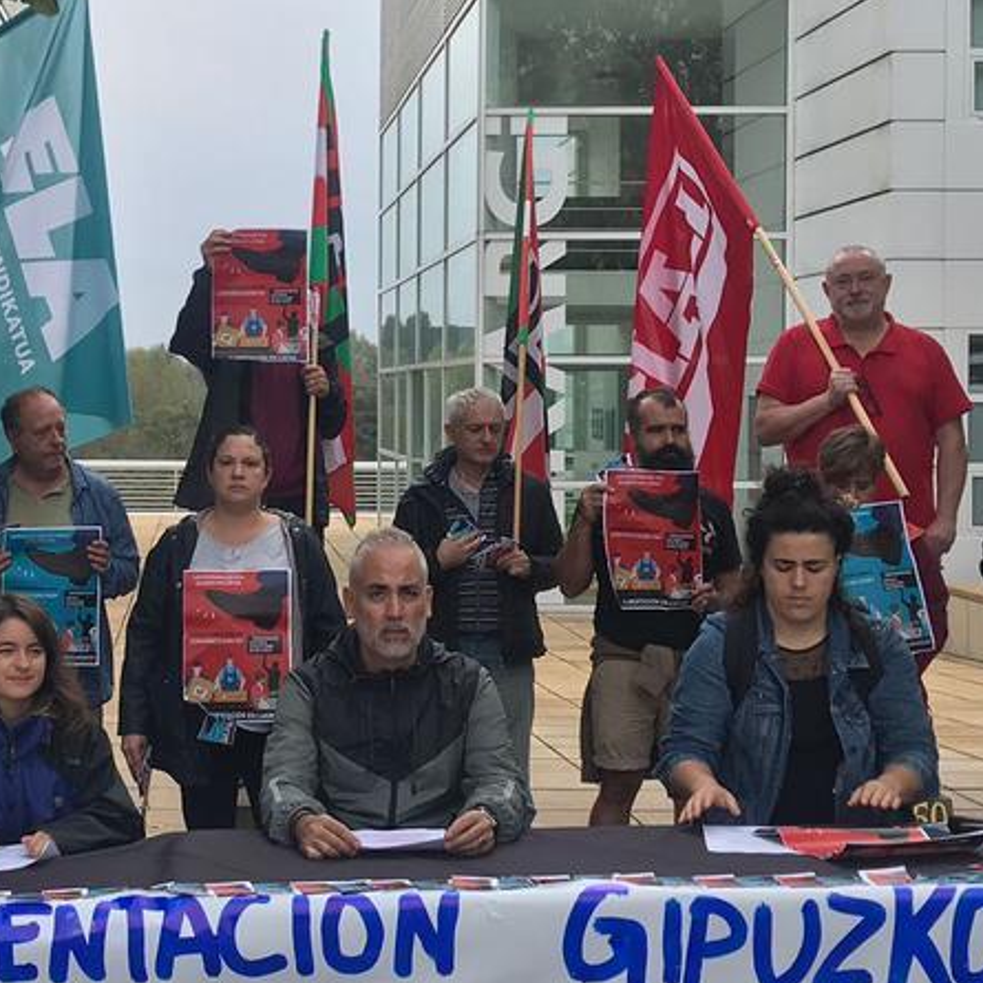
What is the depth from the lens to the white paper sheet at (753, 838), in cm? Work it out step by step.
Opposite edges: (705, 846), (791, 849)
Physical size across the line of sight ≈ 18.9 cm
Apparent size = √((791 − 705)² + (849 − 846)²) = 86 px
Focal length ≈ 2360 px
Depth = focal length × physical size / apparent size = 2360 × 18.9 / 86 = 518.7 cm
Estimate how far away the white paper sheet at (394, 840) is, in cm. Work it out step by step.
Opposite edges: (354, 840), (446, 837)
Physical size across the line of sight ≈ 20.0 cm
Apparent size = √((446 − 354)² + (840 − 837)²) = 92 px
Depth = focal length × physical size / apparent size = 2360 × 20.0 / 92 = 513.0 cm
